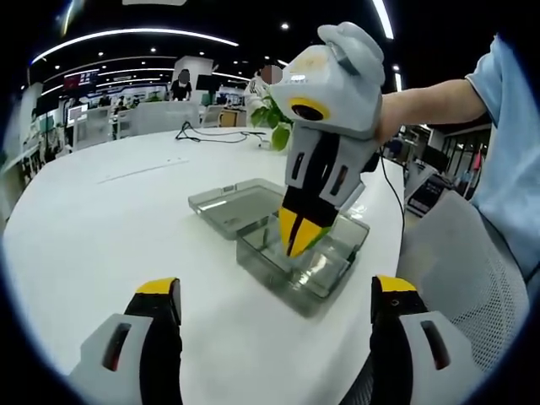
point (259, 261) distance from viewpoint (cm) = 16.7
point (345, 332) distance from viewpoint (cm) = 13.9
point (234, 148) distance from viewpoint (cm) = 66.1
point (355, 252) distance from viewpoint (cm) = 19.3
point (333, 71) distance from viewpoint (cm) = 7.8
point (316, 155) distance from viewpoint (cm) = 15.7
